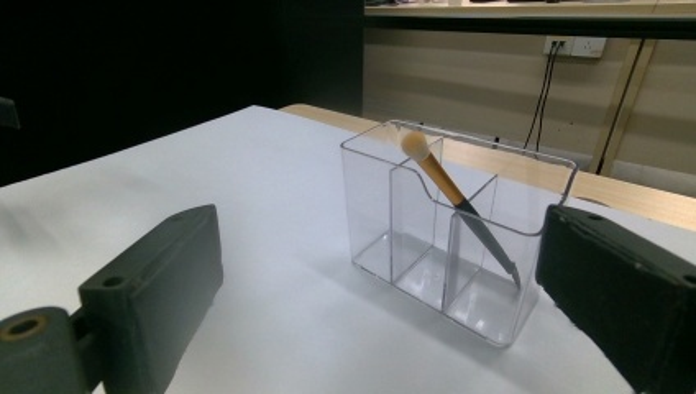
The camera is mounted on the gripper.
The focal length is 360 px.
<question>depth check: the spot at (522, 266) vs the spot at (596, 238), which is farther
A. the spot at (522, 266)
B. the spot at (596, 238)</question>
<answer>A.</answer>
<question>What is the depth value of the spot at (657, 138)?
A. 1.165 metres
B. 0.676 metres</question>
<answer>A.</answer>
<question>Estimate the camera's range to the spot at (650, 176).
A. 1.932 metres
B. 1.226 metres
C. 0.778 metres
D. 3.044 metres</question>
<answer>B.</answer>
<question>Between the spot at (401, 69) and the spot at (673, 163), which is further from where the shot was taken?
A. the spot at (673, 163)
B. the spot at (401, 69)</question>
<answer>B.</answer>
